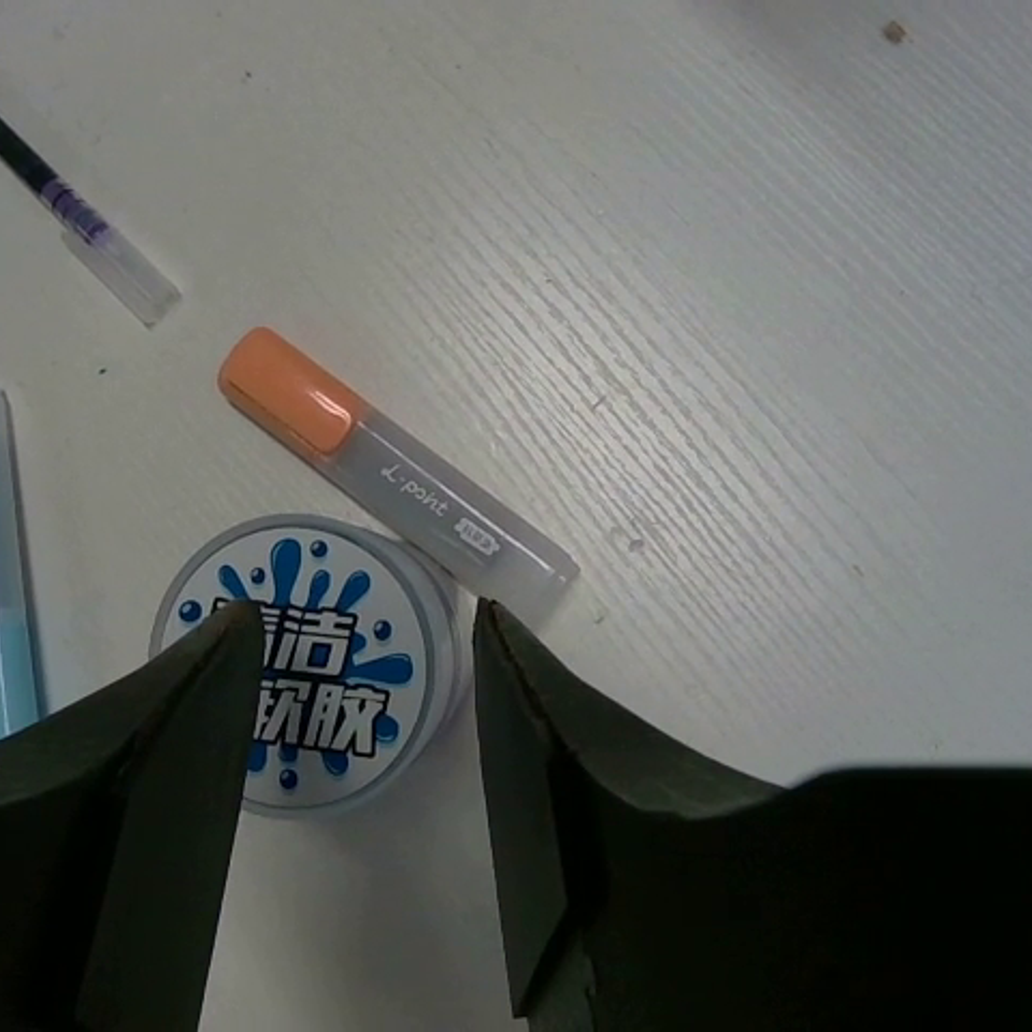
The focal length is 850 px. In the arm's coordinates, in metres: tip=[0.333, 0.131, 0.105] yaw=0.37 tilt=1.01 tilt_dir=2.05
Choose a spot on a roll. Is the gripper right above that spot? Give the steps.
Roll: at (317, 592)
Where the gripper would land: (391, 622)
Error right in the image ≈ -0.016 m
Error up in the image ≈ 0.006 m
Image right, in the arm's axes = (cos(yaw), sin(yaw)) = (cos(0.37), sin(0.37)) = (0.932, 0.362)
Image up, in the arm's axes = (-sin(yaw), cos(yaw)) = (-0.362, 0.932)
Move = error right * image right + error up * image up = -0.016 * (0.932, 0.362) + 0.006 * (-0.362, 0.932) = (-0.017, 0.000) m
Goal = tip + move = (0.333, 0.131) + (-0.017, 0.000) = (0.316, 0.131) m
Distance to move = sqrt((-0.017)^2 + 0.000^2) = 0.017 m
Lined up (within 0.02 m)? 0.017 < 0.02, so yes
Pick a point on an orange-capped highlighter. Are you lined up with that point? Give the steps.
Orange-capped highlighter: at (392, 484)
Where the gripper would land: (391, 622)
Error right in the image ≈ -0.011 m
Error up in the image ≈ 0.039 m
Image right, in the arm's axes = (cos(yaw), sin(yaw)) = (cos(0.37), sin(0.37)) = (0.932, 0.362)
Image up, in the arm's axes = (-sin(yaw), cos(yaw)) = (-0.362, 0.932)
Move = error right * image right + error up * image up = -0.011 * (0.932, 0.362) + 0.039 * (-0.362, 0.932) = (-0.024, 0.032) m
Goal = tip + move = (0.333, 0.131) + (-0.024, 0.032) = (0.309, 0.163) m
Distance to move = sqrt((-0.024)^2 + 0.032^2) = 0.040 m
Lined up (within 0.02 m)? 0.040 >= 0.02, so no
